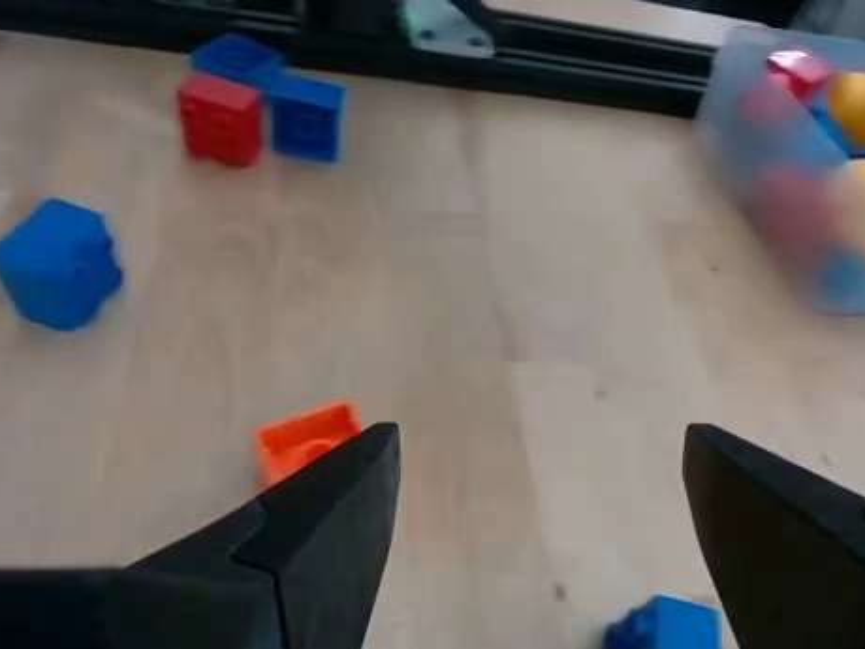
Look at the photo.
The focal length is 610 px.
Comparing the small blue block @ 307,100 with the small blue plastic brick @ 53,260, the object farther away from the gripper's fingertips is the small blue block.
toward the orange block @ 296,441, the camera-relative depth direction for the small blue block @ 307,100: closer
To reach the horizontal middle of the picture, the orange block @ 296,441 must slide right.
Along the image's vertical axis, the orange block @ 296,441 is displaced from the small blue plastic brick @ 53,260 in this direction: down.
